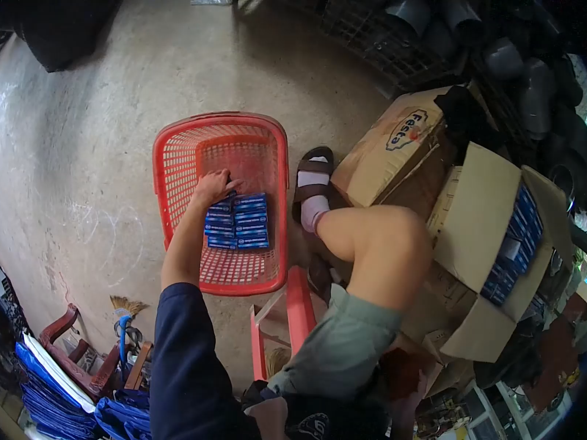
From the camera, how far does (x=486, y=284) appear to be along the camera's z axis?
242 mm

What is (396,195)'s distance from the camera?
1.329 feet

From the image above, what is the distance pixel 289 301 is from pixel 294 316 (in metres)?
0.062

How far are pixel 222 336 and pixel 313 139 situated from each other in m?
0.931

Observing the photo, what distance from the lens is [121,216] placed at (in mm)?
709

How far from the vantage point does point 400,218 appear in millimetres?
265

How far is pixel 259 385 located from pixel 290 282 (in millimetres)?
366

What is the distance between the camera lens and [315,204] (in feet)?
2.234

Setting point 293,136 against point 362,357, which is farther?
point 293,136

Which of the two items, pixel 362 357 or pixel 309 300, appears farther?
pixel 309 300

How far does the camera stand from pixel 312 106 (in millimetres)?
649

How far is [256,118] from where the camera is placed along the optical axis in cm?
43.7

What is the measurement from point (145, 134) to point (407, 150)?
30.19 inches

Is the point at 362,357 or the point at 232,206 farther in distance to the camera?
the point at 232,206

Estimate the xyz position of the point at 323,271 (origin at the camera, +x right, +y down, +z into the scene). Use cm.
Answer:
(10.3, 17.9, 76.0)

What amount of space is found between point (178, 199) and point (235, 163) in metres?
0.220

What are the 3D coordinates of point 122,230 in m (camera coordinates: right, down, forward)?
(-0.690, 0.040, 0.722)

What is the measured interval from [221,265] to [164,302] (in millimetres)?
425

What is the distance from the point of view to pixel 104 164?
0.624 meters

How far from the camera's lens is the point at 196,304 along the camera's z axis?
258 millimetres

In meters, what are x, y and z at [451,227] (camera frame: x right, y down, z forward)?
(0.242, 0.010, 0.281)
